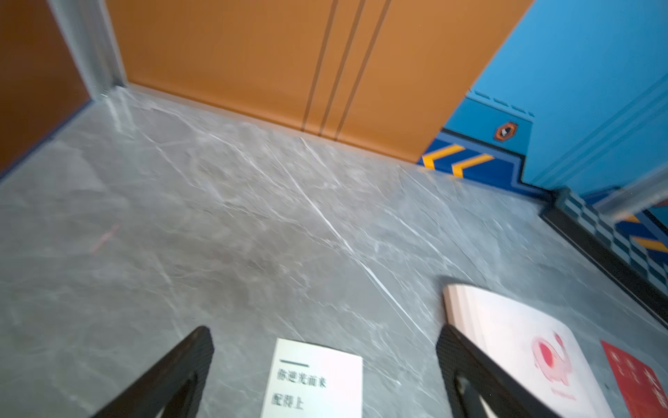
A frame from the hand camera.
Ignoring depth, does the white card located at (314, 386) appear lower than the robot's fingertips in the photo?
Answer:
Yes.
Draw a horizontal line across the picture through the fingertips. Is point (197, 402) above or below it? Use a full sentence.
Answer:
Point (197, 402) appears below the fingertips in the picture.
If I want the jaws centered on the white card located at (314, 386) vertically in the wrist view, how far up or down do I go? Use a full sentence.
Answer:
The up/down move of the end effector in its own frame that lines it up with the white card located at (314, 386) is 15.4 centimetres down.
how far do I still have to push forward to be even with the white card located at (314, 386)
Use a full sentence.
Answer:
For the fingertips to be even with the white card located at (314, 386), the arm must advance 6.2 centimetres.
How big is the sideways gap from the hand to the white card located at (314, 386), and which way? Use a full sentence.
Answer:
The TCP must translate sideways to align with the white card located at (314, 386), by 1.2 centimetres to the left.
